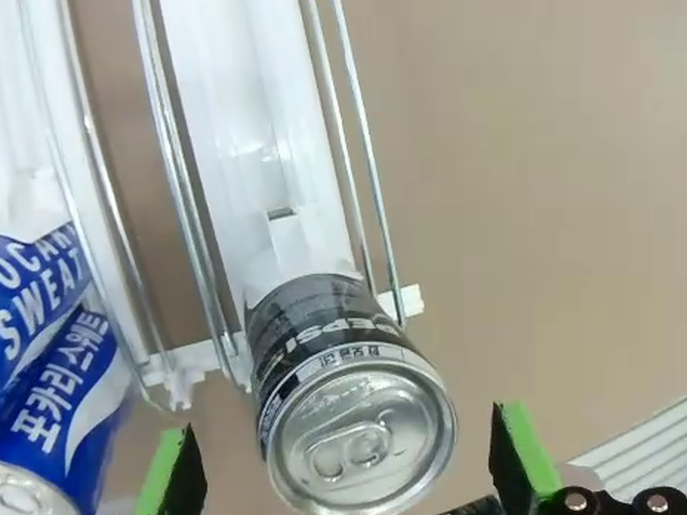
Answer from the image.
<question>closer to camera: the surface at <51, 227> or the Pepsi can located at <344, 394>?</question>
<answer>Pepsi can located at <344, 394></answer>
